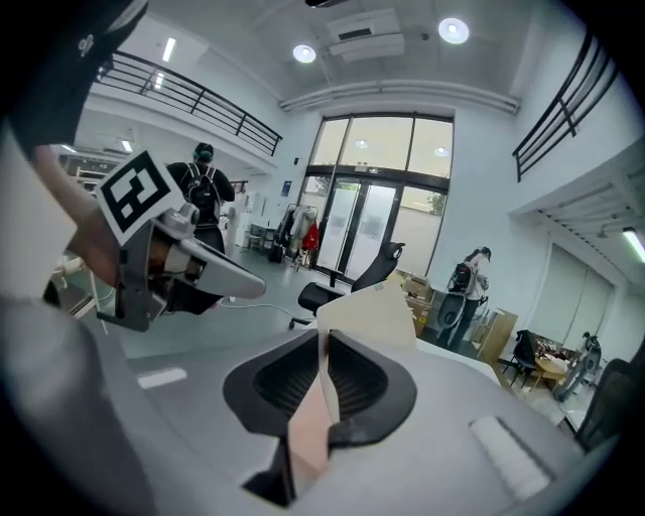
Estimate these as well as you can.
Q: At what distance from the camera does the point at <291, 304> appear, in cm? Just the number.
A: 186.3
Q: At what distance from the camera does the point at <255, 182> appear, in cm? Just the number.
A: 438.5
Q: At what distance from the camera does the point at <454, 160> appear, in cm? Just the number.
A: 204.7
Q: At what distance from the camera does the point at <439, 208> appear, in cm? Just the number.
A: 236.9
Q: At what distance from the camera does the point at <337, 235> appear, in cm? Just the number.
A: 339.7
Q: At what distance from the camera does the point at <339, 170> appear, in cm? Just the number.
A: 328.8
